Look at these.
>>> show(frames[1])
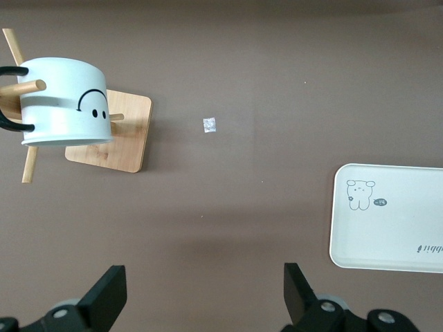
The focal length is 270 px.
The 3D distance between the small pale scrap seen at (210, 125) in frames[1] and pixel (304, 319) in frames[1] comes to 19.2 inches.
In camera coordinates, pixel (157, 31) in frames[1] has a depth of 21.7 inches.
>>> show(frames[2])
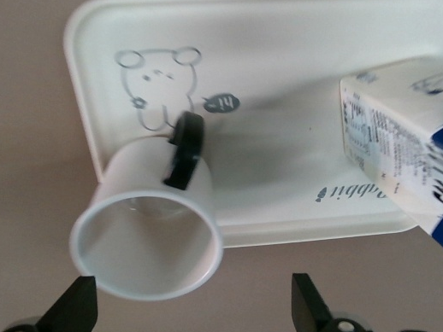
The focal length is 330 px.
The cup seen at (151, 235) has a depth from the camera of 11.0 inches.
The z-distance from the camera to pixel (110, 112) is 9.9 inches.
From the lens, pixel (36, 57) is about 9.0 inches away.
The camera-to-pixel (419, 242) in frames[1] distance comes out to 22.0 inches.
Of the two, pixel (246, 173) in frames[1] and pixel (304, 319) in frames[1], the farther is pixel (246, 173) in frames[1].
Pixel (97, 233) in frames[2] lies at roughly 9.0 inches from the camera.
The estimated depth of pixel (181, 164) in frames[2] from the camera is 7.8 inches.
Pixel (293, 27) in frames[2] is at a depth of 9.0 inches.
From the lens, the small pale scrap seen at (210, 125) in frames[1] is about 22.0 inches away.
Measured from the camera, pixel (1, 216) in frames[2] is 11.5 inches away.
